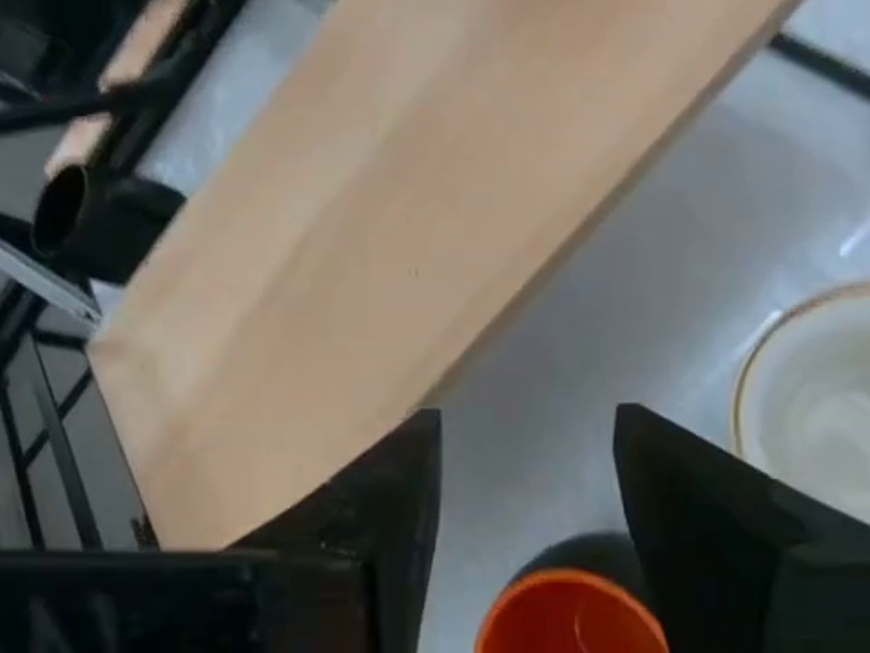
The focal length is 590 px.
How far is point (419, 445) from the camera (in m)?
0.09
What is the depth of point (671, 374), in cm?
31.8
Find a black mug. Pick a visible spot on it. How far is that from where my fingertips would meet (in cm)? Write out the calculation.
Where the fingertips would meet: at (523, 428), depth ≈ 10.9 cm
Black mug: at (104, 216), depth ≈ 47.3 cm
Ahead = object depth - fingertip depth = 47.3 - 10.9 = 36.4 cm
Right of the fingertips ≈ -30.7 cm
Down from the fingertips ≈ -11.0 cm
Distance = √(ahead² + right² + down²) = √(36.4² + (-30.7)² + (-11.0)²) = 48.9 cm
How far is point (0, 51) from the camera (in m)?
2.18
